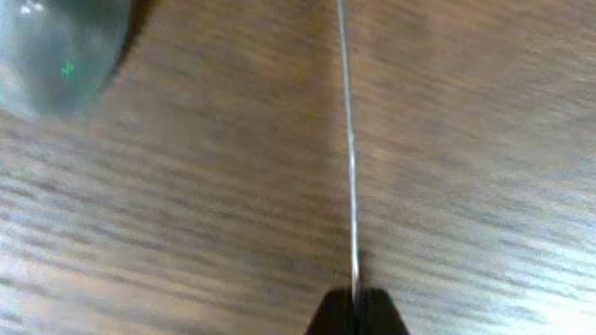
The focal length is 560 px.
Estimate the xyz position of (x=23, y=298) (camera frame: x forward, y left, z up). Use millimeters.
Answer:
(109, 49, -23)

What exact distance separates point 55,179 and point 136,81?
23mm

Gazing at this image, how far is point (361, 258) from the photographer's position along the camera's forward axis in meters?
0.100

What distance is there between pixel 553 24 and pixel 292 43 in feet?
0.135

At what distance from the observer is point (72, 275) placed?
106 millimetres

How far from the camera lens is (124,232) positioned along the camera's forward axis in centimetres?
10.2

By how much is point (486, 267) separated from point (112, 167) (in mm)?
67

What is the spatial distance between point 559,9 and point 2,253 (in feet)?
0.338

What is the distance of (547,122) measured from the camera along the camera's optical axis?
8.8 cm

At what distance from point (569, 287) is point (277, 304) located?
2.12 inches

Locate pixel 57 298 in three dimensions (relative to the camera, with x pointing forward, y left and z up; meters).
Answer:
(0.109, 0.043, -0.023)

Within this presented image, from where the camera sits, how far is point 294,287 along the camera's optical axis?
0.104 m

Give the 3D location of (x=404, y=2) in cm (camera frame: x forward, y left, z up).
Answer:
(8.3, -1.6, 2.5)

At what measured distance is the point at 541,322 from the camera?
103mm

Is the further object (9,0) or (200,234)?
(200,234)

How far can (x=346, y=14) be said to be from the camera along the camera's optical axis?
0.085m

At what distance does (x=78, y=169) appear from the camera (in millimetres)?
98

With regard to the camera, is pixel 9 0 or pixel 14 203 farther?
pixel 14 203

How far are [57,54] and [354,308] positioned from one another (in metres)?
0.056

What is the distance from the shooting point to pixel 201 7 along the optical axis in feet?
0.282

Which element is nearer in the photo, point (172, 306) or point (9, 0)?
point (9, 0)
